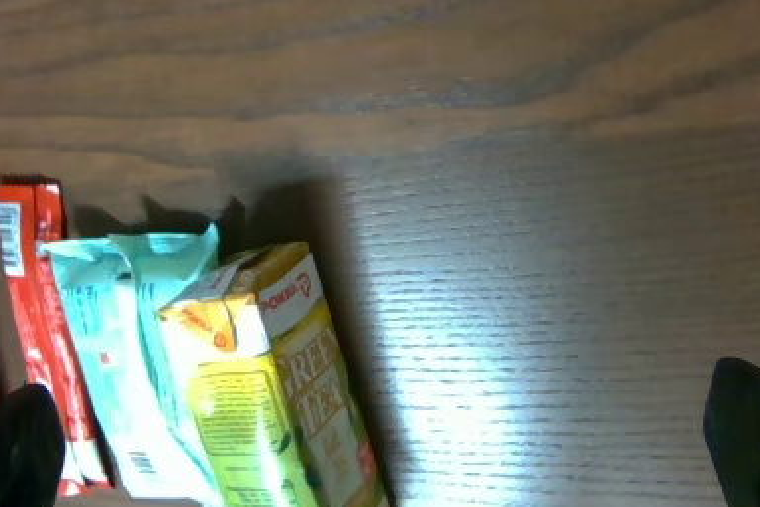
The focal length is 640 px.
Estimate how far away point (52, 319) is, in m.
0.286
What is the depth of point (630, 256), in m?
0.224
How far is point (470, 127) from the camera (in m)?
0.228
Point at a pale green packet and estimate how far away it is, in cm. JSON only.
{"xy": [123, 274], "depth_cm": 25.3}
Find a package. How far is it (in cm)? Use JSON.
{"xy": [246, 325], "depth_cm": 20.8}
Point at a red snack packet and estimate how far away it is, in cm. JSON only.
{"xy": [26, 206], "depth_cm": 28.1}
